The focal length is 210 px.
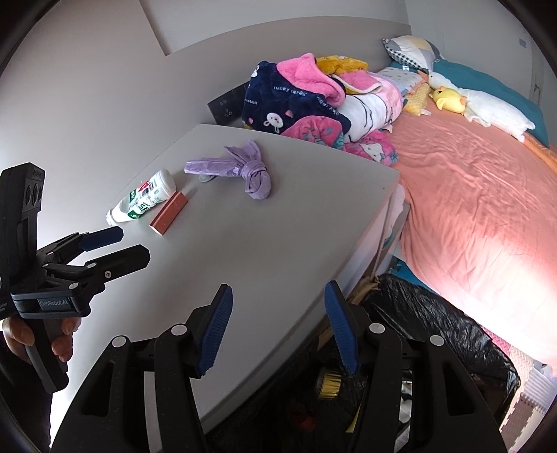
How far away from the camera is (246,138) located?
0.351m

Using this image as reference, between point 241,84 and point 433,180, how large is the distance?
64.5 centimetres

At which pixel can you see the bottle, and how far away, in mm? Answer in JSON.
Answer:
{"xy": [142, 202], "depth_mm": 281}

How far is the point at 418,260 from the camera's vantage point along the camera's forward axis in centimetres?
65.5

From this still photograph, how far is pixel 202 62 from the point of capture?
1.266 ft

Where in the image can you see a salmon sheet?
[469, 194]

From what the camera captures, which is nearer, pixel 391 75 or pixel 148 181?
pixel 148 181

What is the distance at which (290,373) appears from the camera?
22.6 centimetres

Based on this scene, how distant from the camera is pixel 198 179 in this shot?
1.034 feet

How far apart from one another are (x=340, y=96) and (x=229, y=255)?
1.395 feet

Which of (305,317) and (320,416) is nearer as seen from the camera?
(305,317)

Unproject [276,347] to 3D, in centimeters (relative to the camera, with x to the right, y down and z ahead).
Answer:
(-0.2, 9.2, 15.6)

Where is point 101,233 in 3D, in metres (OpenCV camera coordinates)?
(-0.197, -0.001, 0.176)

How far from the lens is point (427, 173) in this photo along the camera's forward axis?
538 millimetres

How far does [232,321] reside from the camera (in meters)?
0.176

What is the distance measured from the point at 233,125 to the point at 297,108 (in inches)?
8.91

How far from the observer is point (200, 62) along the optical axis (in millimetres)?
382

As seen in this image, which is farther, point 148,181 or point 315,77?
point 315,77

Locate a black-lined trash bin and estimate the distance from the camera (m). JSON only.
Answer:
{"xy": [434, 330], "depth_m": 0.204}

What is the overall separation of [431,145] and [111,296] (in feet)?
3.288
